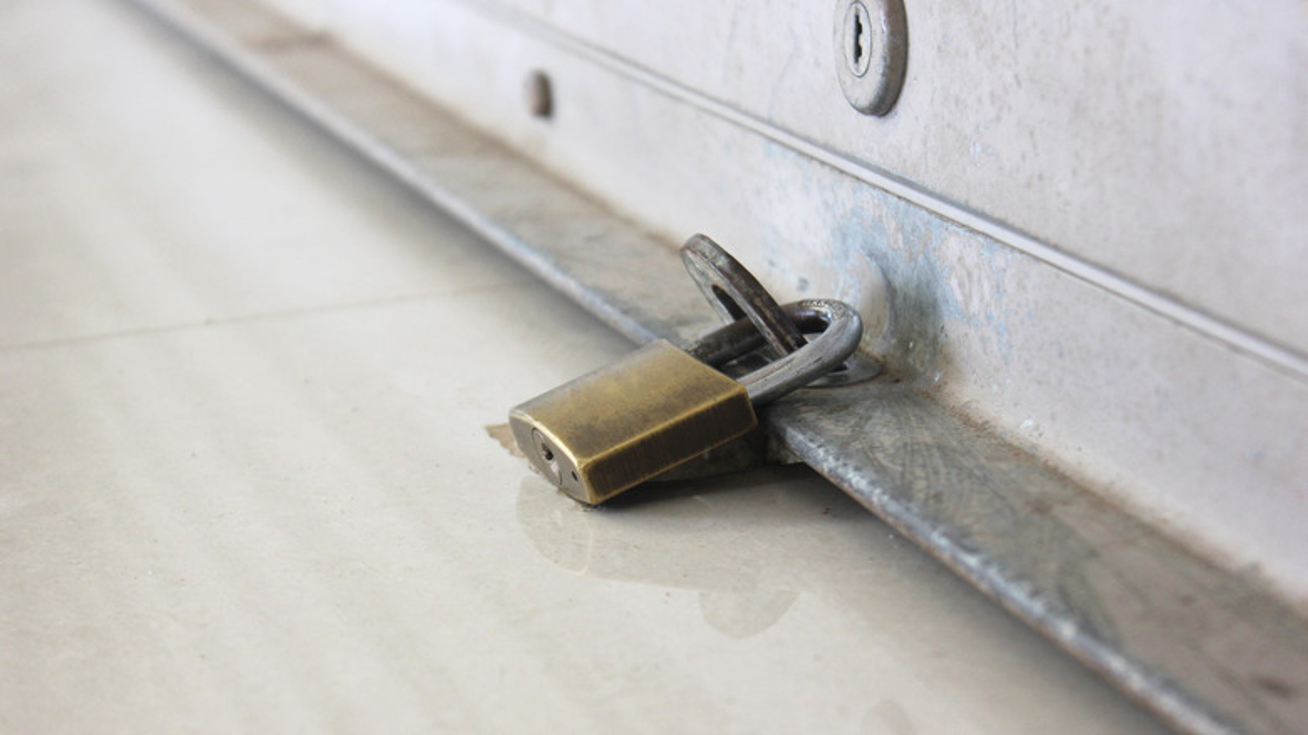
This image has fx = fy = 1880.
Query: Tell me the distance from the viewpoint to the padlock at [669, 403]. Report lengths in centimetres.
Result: The image puts the padlock at [669, 403] at a depth of 29.4cm.
